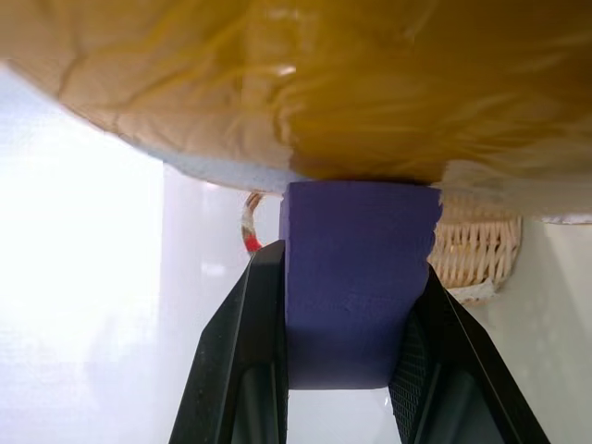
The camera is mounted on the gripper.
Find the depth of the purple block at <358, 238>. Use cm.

6.5

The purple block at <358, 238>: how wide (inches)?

1.0

